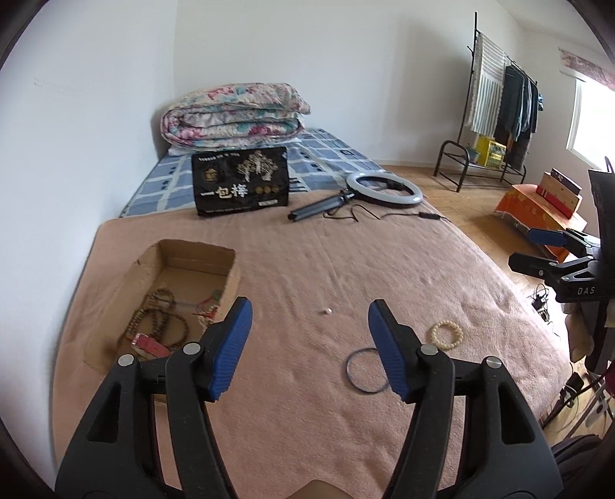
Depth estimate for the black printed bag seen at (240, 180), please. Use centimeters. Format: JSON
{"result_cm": 53.6}
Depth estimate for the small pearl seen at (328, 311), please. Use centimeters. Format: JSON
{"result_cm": 35.5}
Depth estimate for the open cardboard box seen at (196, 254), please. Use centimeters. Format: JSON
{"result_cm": 37.9}
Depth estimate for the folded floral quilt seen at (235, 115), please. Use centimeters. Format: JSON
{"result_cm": 98.6}
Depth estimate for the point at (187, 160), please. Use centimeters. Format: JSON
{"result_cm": 92.4}
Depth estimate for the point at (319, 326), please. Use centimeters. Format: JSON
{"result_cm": 33.4}
